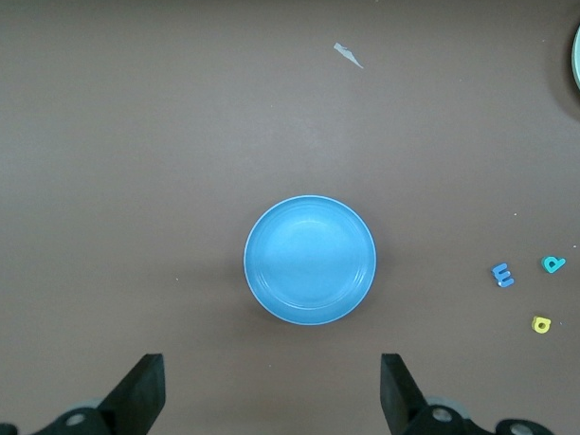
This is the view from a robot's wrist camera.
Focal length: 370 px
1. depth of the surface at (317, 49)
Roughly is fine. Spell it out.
Five hundred fifty-two millimetres
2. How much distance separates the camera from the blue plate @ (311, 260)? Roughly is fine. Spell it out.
Five hundred sixty-eight millimetres
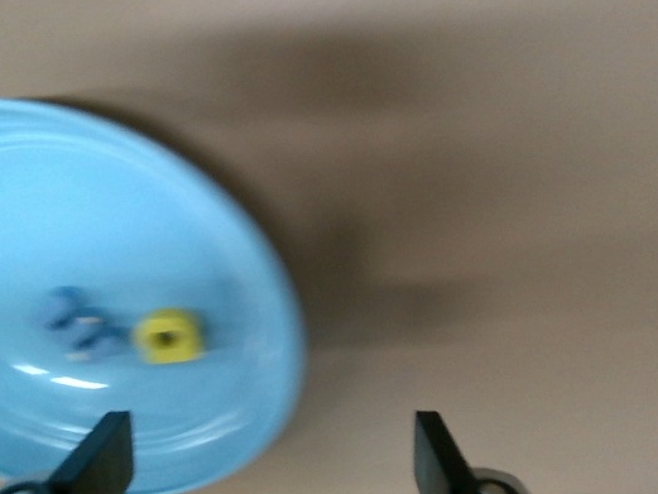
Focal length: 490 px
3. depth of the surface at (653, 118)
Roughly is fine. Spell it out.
One hundred eighty-one millimetres
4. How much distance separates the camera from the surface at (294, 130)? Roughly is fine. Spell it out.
One hundred eighty-two millimetres
